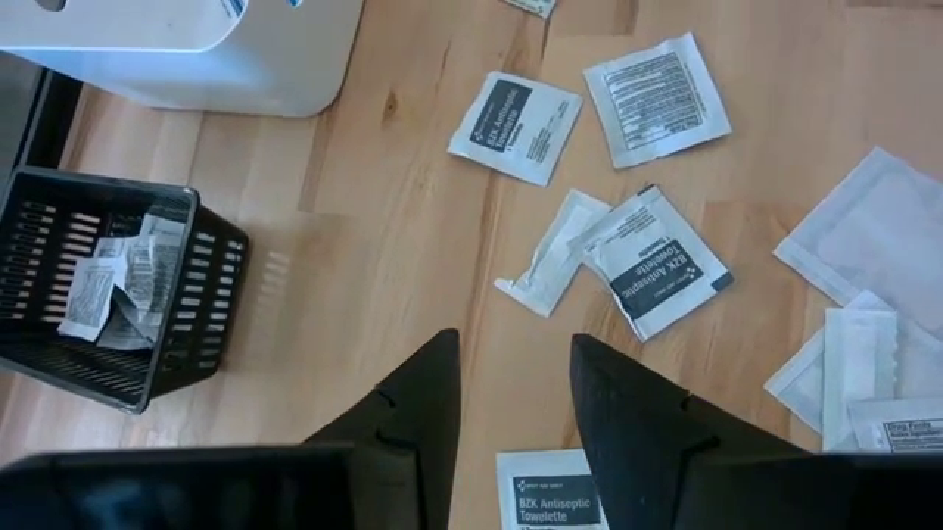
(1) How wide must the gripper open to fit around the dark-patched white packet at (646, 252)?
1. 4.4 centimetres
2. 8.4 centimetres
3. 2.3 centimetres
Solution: 1.
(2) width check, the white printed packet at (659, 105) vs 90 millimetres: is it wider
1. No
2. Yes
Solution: 1.
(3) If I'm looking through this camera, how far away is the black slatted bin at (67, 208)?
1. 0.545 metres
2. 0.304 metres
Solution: 2.
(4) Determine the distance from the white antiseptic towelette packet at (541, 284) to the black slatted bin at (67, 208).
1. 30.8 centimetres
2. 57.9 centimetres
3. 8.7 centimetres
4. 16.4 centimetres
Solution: 1.
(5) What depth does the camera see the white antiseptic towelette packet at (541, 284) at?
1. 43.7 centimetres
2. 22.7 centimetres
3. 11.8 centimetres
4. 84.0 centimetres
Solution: 2.
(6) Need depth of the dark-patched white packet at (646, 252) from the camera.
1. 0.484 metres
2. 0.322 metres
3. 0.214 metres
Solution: 3.
